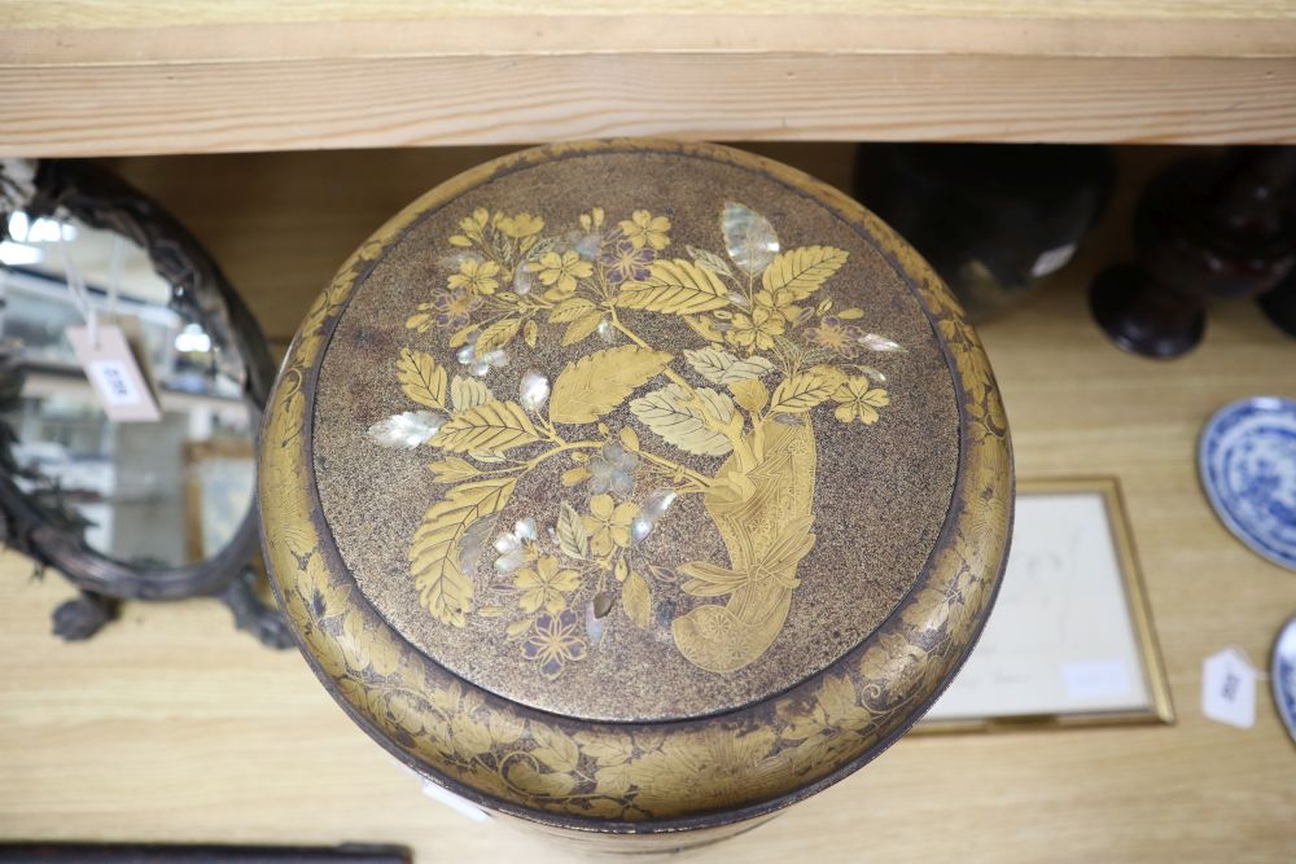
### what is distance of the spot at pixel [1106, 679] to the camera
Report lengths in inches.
Approximately 32.6 inches.

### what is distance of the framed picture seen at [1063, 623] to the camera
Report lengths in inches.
Approximately 33.4 inches.

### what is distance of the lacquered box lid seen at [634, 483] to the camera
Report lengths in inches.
Approximately 20.5 inches.

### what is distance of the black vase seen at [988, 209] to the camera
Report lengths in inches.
Approximately 31.1 inches.

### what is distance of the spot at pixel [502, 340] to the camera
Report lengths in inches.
Approximately 21.7 inches.

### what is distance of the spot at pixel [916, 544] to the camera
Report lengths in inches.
Approximately 20.6 inches.

